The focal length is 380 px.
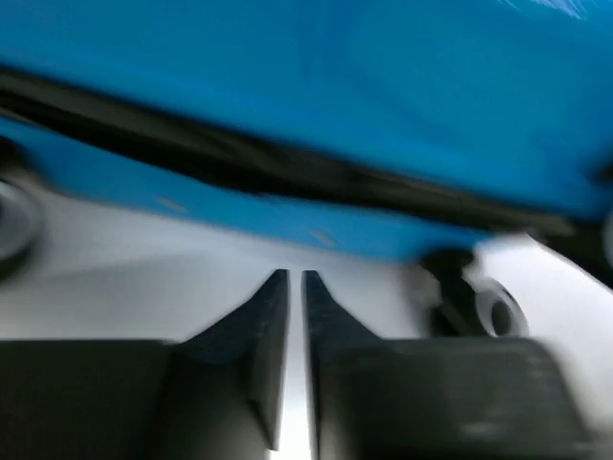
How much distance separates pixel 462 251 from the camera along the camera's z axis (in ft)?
0.949

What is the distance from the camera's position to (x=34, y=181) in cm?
24.8

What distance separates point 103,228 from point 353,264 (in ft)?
0.612

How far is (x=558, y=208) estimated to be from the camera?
0.213 metres

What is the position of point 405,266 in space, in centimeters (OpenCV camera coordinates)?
(8.3, 2.7, 32.4)

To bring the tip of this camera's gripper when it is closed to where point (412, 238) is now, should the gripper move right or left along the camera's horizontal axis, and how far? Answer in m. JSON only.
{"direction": "right", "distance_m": 0.081}

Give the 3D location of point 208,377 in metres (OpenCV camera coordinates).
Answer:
(-0.012, 0.017, 0.044)

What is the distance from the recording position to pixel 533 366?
33 millimetres

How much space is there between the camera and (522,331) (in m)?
0.284

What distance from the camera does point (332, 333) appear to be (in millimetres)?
82

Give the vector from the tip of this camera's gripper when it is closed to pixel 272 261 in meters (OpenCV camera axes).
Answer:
(-0.022, 0.003, 0.135)

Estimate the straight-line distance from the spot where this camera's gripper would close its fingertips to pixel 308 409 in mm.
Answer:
95

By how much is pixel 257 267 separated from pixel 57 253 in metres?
0.129

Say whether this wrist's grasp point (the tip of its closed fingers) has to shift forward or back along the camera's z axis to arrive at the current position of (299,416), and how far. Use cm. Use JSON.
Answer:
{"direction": "forward", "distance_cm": 9.5}

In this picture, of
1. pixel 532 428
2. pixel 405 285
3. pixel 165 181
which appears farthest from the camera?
pixel 405 285

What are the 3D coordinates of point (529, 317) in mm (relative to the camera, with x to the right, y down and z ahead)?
(206, 77, 347)

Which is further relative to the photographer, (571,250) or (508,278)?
(508,278)

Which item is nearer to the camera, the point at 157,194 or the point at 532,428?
the point at 532,428

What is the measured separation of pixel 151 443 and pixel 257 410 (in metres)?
0.035

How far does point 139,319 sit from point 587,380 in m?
0.386

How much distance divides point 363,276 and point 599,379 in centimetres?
25.0

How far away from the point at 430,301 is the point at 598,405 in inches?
7.24

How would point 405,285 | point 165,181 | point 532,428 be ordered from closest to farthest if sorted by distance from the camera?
point 532,428 < point 165,181 < point 405,285

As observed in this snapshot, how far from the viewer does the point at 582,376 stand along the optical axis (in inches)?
13.41

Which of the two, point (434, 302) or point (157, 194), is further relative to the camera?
point (434, 302)

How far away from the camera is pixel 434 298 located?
321mm

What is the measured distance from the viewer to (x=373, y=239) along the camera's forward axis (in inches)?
10.99
